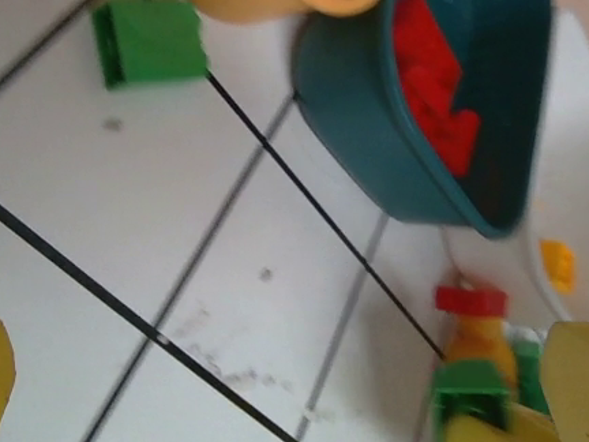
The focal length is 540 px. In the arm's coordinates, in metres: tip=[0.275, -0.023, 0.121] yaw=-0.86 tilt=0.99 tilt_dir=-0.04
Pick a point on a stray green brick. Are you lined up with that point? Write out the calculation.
Stray green brick: at (152, 42)
Going straight down, the gripper lands at: (19, 306)
Error right in the image ≈ 0.033 m
Error up in the image ≈ 0.094 m
Image right, in the arm's axes = (cos(yaw), sin(yaw)) = (cos(-0.86), sin(-0.86)) = (0.652, -0.758)
Image up, in the arm's axes = (-sin(yaw), cos(yaw)) = (0.758, 0.652)
Move = error right × image right + error up × image up = 0.033 × (0.652, -0.758) + 0.094 × (0.758, 0.652) = (0.093, 0.036) m
Target = tip + move = (0.275, -0.023) + (0.093, 0.036) = (0.368, 0.013) m
Distance to move = √(0.093² + 0.036²) = 0.100 m
Lined up (within 0.02 m)? 0.100 ≥ 0.02, so no
